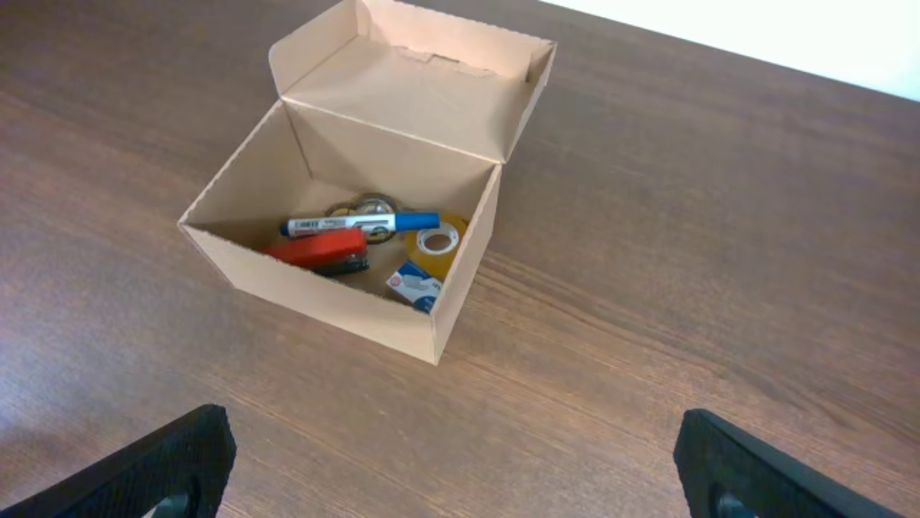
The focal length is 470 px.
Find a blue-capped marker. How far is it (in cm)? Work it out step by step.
Position in the image: (400, 222)
Opposite edges: (280, 227), (438, 221)
Size in pixels = sqrt((438 - 280)**2 + (227 - 221)**2) = 158 px
Actual size ~ 13.8 cm
Depth = focal length * actual size / size in pixels = 470 * 13.8 / 158 = 41.1 cm
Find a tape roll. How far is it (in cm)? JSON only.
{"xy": [433, 243], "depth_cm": 41.3}
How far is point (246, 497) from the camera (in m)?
0.328
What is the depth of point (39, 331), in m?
0.384
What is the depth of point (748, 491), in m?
0.073
